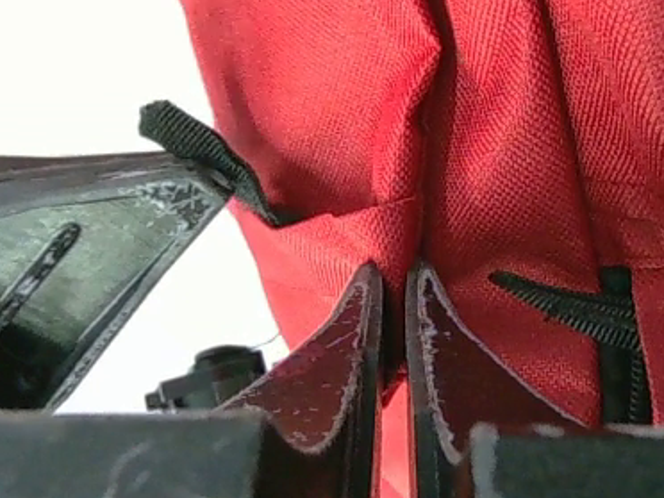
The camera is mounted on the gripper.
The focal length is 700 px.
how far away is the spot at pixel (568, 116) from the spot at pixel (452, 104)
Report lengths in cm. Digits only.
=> 2.3
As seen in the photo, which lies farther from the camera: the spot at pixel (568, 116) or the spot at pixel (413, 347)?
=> spot at pixel (568, 116)
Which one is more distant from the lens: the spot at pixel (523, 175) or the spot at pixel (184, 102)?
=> spot at pixel (184, 102)
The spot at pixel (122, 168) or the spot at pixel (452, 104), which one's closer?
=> spot at pixel (452, 104)
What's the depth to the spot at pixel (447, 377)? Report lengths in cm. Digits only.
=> 8.9
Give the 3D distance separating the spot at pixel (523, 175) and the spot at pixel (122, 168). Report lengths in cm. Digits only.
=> 9.7
